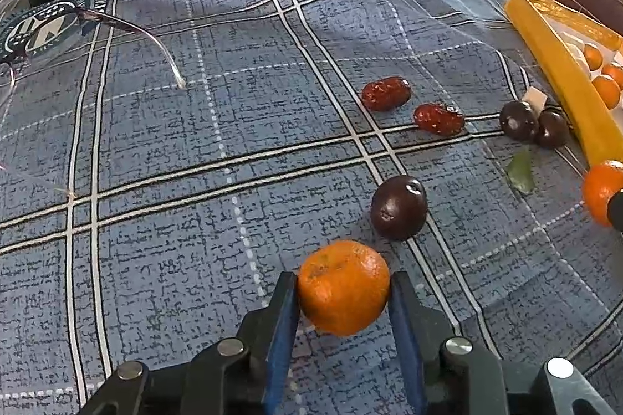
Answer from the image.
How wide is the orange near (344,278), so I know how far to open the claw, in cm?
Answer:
about 3.2 cm
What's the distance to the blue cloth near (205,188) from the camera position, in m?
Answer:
about 0.149 m
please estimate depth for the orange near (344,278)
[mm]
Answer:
about 106 mm
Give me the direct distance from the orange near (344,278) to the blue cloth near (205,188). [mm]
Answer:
about 83 mm
